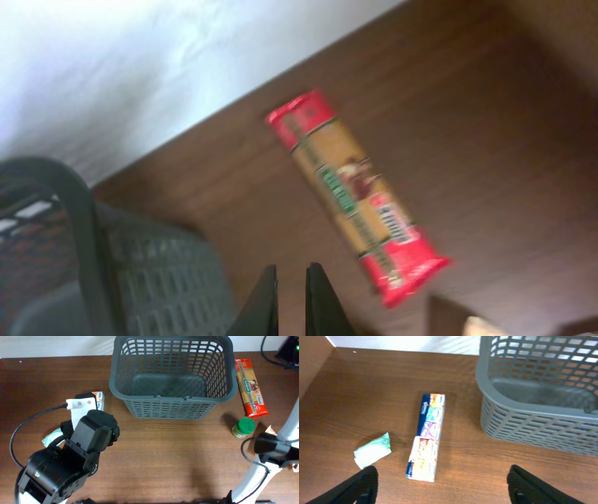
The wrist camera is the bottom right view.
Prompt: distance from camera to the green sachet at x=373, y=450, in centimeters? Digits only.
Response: 45

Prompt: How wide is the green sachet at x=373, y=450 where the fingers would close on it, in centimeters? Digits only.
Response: 6

